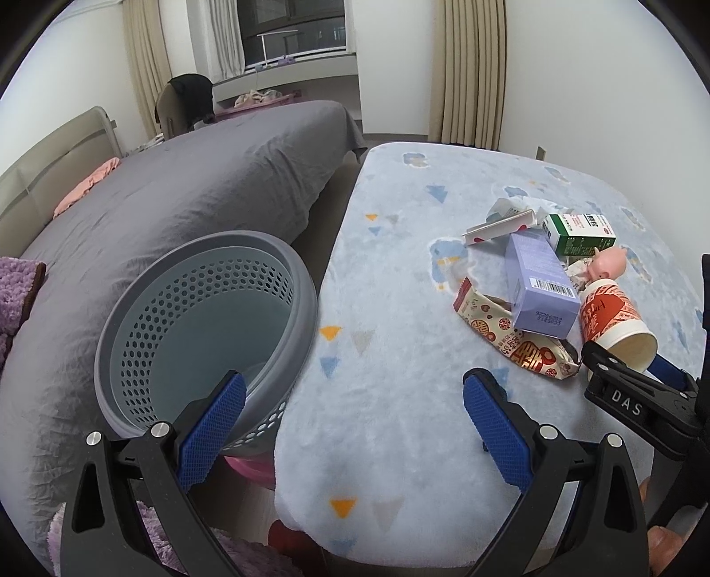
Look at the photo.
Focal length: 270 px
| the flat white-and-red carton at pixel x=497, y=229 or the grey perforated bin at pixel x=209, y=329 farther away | The grey perforated bin. |
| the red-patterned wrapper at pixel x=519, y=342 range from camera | 18 cm. |
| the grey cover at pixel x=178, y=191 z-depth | 44 cm. |
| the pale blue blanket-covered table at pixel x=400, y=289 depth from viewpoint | 25 cm. |
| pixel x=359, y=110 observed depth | 212 cm. |
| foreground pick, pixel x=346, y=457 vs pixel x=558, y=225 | Pixel x=346, y=457. |
